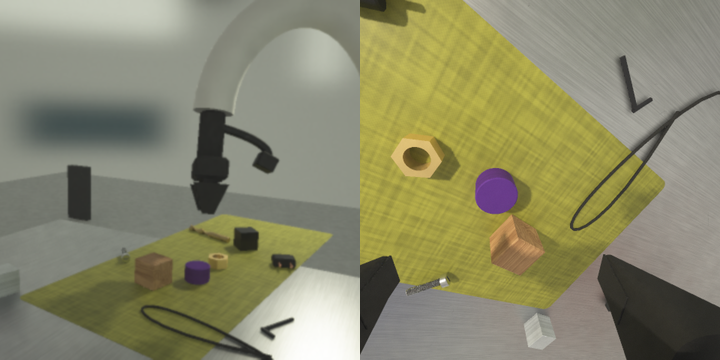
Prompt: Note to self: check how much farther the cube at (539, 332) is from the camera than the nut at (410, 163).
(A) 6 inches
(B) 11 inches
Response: A

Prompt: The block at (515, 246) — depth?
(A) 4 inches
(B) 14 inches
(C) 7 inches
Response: C

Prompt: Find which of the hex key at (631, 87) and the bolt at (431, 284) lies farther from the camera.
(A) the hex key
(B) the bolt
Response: B

